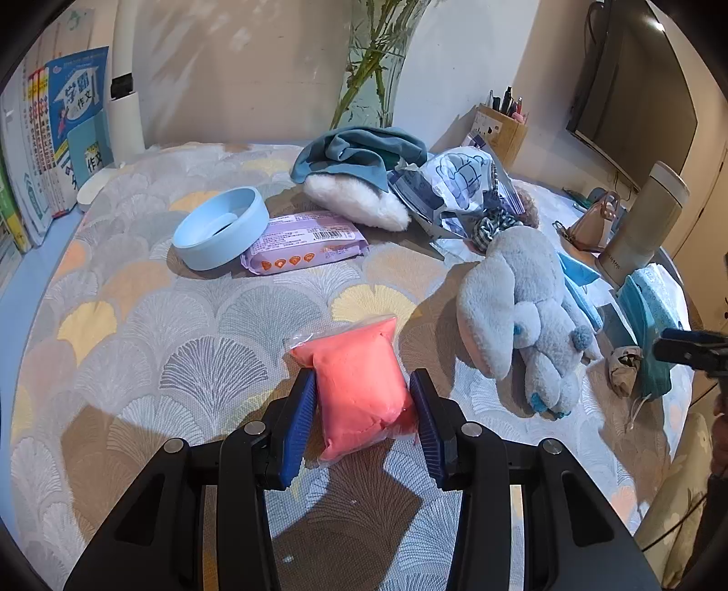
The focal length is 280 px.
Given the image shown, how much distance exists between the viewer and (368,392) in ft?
0.349

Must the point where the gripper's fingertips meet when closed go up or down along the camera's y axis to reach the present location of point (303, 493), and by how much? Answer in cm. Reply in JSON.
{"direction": "down", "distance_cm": 4.4}

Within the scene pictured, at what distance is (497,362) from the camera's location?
0.115 metres

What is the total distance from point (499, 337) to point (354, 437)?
80 mm

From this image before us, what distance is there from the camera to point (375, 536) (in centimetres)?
8.7

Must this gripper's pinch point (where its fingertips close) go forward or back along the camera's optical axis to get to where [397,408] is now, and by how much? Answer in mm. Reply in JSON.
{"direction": "back", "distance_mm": 28}

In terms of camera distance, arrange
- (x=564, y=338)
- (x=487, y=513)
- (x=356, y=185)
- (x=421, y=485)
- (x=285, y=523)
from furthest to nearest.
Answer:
(x=356, y=185) → (x=564, y=338) → (x=421, y=485) → (x=285, y=523) → (x=487, y=513)

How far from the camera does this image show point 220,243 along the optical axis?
5.62 inches

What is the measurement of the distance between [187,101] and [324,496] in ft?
1.529

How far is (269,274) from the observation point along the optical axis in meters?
0.170

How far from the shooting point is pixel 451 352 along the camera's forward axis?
15.8 cm

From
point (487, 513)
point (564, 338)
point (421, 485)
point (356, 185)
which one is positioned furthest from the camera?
point (356, 185)

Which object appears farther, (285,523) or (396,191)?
(396,191)

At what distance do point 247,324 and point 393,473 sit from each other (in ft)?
0.348

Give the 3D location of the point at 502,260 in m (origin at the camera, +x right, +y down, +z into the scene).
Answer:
(0.086, -0.026, 0.152)

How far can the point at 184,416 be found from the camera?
10.4 centimetres

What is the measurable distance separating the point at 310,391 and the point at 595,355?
0.769ft

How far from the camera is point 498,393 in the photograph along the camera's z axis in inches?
5.66

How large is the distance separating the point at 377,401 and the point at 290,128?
1.329ft

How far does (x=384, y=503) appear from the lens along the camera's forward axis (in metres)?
0.098

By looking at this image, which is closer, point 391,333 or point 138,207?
point 391,333

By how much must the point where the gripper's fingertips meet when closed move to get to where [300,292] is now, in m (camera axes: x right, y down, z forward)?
(-0.036, -0.042, 0.035)

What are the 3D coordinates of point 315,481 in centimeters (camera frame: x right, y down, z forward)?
(-1.9, 7.5, 10.0)

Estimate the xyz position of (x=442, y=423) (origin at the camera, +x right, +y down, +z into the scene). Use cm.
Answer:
(2.6, 3.8, 8.0)

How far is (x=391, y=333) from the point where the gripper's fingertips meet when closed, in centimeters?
2.6

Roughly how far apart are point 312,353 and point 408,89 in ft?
1.410

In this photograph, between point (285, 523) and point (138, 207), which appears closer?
point (285, 523)
